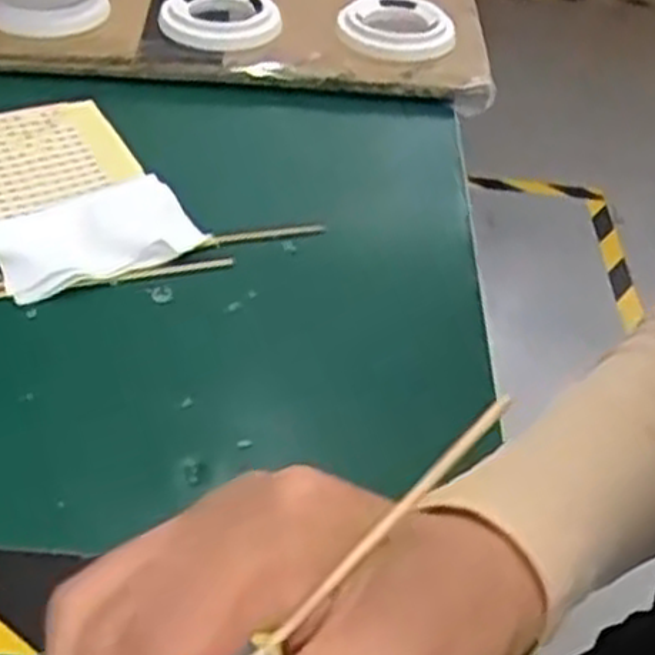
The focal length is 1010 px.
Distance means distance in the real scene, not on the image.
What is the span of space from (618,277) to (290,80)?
1352mm

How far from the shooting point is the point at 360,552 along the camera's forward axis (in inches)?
8.33

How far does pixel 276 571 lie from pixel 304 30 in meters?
0.683

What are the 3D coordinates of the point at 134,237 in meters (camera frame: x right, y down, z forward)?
(-0.087, -0.041, 0.455)

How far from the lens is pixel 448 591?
229 millimetres

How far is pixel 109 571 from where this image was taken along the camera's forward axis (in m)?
0.226

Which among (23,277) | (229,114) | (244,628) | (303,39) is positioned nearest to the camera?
(244,628)

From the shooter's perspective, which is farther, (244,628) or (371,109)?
(371,109)

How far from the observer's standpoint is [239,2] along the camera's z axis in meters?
0.629

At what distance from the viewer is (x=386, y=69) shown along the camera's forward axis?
0.589m

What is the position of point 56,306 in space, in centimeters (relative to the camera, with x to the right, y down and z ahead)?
(-11.6, -0.9, 43.4)

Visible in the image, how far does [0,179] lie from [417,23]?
27.5 centimetres

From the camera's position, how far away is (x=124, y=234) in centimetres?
45.4

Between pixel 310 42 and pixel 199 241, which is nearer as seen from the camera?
pixel 199 241

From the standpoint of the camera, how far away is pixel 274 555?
0.673 ft

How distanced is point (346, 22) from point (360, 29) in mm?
15

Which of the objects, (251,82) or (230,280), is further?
(251,82)

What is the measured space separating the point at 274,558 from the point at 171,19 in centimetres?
46.8

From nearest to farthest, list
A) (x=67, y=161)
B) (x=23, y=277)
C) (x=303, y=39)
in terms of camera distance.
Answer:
(x=23, y=277)
(x=67, y=161)
(x=303, y=39)

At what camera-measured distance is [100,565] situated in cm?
22.9

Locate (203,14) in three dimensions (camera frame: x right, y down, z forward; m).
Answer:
(-0.075, -0.189, 0.611)

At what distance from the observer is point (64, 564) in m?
0.340

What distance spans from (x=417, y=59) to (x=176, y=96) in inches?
5.70
